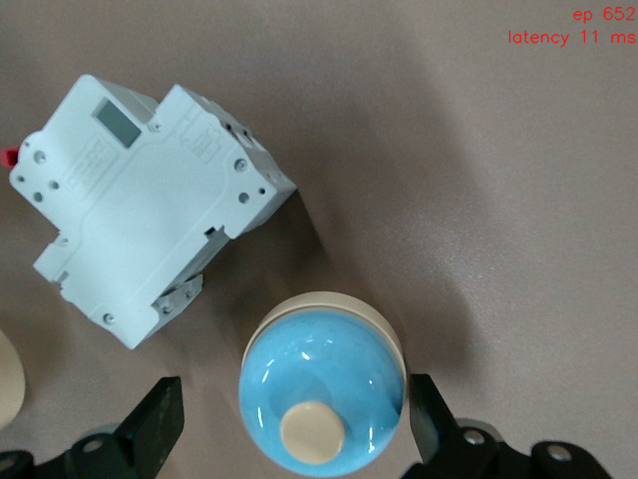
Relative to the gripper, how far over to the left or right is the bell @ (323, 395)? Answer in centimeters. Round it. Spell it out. Right: one centimetre.
